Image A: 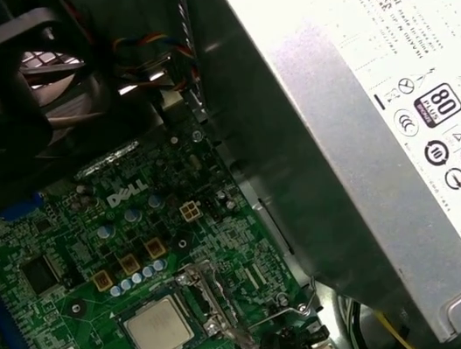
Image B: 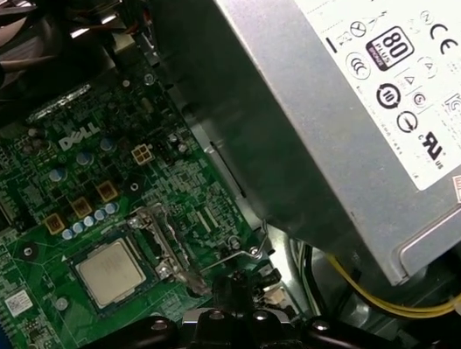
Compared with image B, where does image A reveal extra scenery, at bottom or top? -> top
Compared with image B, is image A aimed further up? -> yes
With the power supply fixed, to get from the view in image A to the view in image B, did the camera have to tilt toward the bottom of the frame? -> yes
